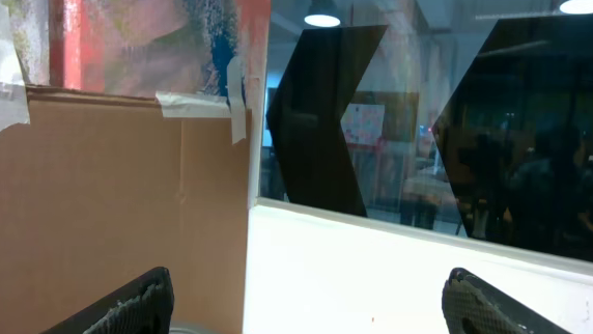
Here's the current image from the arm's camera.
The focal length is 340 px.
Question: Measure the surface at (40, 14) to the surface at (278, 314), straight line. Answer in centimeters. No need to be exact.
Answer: 77 cm

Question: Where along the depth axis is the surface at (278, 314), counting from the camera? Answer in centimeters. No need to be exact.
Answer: Roughly 87 cm.

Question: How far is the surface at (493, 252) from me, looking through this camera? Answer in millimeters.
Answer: Estimated at 621 mm.

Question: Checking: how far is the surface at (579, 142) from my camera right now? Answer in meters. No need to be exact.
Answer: Roughly 0.55 m from the viewpoint.

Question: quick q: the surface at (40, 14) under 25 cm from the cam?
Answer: No

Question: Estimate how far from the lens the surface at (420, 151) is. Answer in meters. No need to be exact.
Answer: 0.68 m, roughly.

